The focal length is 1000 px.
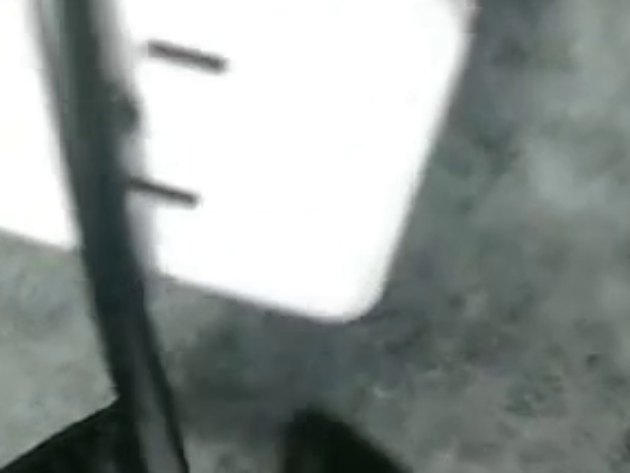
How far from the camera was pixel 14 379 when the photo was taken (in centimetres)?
12.3

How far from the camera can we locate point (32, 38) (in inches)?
3.10

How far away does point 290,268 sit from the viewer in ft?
0.289

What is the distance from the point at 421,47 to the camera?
78 mm

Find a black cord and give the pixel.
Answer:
(80,85)

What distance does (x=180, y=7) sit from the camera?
0.078m

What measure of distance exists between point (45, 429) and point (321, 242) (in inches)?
2.35

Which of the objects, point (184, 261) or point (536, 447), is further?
point (536, 447)

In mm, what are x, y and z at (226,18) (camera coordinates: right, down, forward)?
(-7, -17, 78)

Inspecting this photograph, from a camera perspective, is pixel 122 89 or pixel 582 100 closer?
pixel 122 89

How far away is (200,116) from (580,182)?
4.4cm

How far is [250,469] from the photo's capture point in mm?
130

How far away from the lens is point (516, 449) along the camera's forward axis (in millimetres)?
126

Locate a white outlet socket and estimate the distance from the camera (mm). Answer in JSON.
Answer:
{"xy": [155, 85], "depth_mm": 81}

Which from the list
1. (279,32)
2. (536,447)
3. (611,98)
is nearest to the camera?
(279,32)

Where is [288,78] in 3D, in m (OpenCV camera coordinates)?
(-0.002, -0.012, 0.080)

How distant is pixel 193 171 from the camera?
0.084 m
